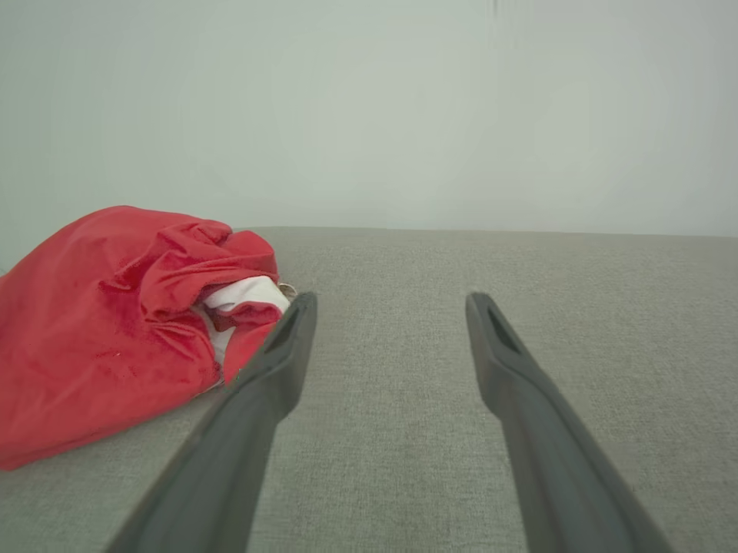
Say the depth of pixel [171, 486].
5.7 centimetres
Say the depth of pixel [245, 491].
6.8 centimetres
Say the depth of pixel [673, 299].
30.2 centimetres
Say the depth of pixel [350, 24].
46.7 centimetres
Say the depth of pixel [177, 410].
23.5 centimetres
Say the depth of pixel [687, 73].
46.5 centimetres
